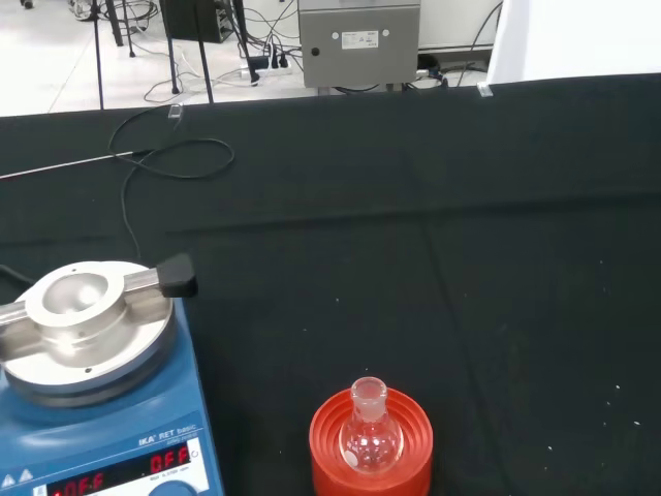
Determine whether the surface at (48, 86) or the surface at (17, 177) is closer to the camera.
The surface at (17, 177).
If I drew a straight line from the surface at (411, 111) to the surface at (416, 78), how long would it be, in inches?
Roughly 60.6 in.
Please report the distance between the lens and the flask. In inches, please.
Roughly 18.4 in.
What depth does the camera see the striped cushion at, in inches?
This image doesn't seem to have a striped cushion in it.
